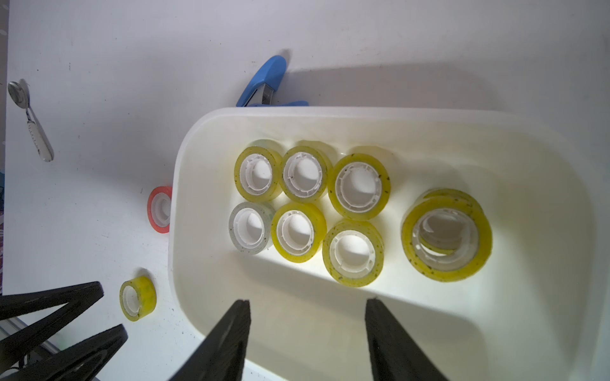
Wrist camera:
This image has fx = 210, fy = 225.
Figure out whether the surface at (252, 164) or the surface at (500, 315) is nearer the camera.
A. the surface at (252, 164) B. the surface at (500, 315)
B. the surface at (500, 315)
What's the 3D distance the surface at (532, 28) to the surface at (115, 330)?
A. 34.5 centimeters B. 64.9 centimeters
A. 34.5 centimeters
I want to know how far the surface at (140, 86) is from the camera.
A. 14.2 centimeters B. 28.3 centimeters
B. 28.3 centimeters
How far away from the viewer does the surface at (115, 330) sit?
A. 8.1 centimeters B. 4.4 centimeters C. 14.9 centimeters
C. 14.9 centimeters
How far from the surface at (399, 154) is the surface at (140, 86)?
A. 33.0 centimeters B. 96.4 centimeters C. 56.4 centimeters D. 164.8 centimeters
A. 33.0 centimeters
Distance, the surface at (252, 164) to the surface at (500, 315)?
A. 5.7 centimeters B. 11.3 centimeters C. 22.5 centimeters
C. 22.5 centimeters
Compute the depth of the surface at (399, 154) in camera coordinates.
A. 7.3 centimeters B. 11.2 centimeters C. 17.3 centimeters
C. 17.3 centimeters
